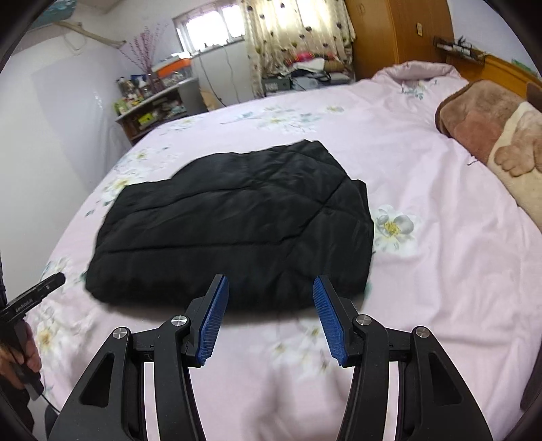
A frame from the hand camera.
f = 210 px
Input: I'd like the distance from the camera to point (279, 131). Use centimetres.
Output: Approximately 60.7cm.
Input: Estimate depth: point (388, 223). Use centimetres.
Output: I'd say 29.9cm.
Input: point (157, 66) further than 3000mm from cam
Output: no
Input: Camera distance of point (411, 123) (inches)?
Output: I'd say 19.7in.
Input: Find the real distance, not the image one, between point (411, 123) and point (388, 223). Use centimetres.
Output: Straight line: 47.4cm.
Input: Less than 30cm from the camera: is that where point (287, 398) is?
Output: yes
